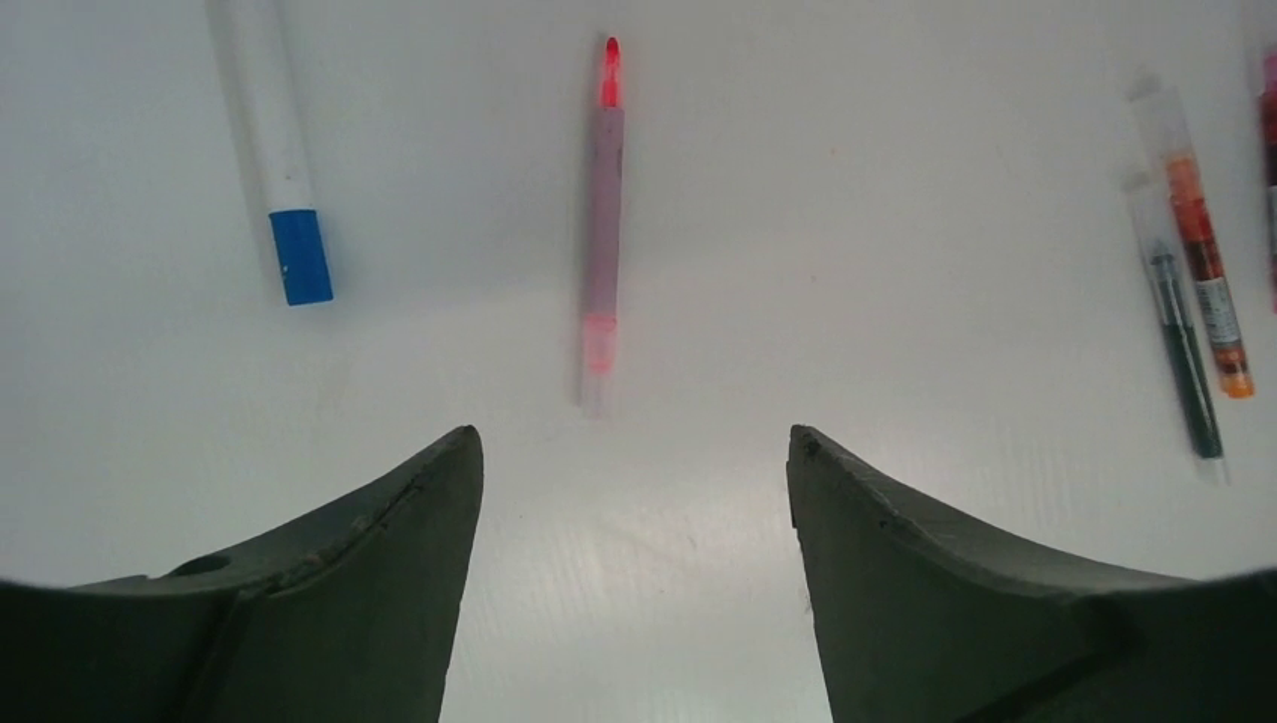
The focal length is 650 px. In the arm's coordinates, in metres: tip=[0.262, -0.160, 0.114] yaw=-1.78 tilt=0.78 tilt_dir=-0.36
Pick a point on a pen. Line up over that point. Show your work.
Pen: at (1158, 109)
Spot straight below the gripper: (600, 379)
Error right in the picture ≈ 0.237 m
Error up in the picture ≈ 0.109 m
Picture right, in the arm's axes = (cos(yaw), sin(yaw)) = (cos(-1.78), sin(-1.78)) = (-0.208, -0.978)
Picture up, in the arm's axes = (-sin(yaw), cos(yaw)) = (0.978, -0.208)
Move = error right · picture right + error up · picture up = 0.237 · (-0.208, -0.978) + 0.109 · (0.978, -0.208) = (0.057, -0.254) m
Goal = tip + move = (0.262, -0.160) + (0.057, -0.254) = (0.319, -0.414) m
Distance to move = √(0.057² + (-0.254)²) = 0.260 m
Lined up before moving (within 0.02 m)? 0.260 ≥ 0.02, so no
